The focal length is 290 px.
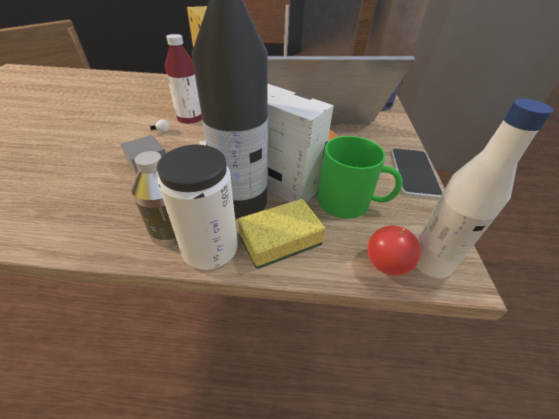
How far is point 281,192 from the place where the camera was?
0.499 metres

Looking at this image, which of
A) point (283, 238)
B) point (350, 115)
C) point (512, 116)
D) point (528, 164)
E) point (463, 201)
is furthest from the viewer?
point (528, 164)

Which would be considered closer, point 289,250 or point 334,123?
point 289,250

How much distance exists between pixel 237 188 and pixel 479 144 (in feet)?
6.851

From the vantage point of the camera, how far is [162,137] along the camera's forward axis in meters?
0.640

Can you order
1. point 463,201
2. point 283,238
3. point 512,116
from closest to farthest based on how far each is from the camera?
point 512,116, point 463,201, point 283,238

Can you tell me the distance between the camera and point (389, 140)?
2.176 feet

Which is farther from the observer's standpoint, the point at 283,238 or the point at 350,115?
the point at 350,115

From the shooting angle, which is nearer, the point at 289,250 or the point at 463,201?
the point at 463,201

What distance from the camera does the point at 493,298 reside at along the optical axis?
0.377m

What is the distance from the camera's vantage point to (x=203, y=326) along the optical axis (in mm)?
1221

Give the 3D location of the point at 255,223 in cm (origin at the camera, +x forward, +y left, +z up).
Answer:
(41.0, 3.4, -1.9)

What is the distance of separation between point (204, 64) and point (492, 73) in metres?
1.929

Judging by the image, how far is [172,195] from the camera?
0.995 ft

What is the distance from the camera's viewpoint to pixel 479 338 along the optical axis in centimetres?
122.1

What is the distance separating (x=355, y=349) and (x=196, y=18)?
4.024 ft

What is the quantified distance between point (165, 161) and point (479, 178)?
33.2 centimetres

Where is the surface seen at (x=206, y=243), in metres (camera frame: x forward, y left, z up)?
(0.352, 0.089, -0.041)

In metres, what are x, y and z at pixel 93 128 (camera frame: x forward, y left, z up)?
(0.658, 0.423, 0.183)

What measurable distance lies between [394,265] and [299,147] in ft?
0.671

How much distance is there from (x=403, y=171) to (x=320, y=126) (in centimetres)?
24.0

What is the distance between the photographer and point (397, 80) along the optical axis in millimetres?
574

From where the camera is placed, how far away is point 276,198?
506 mm
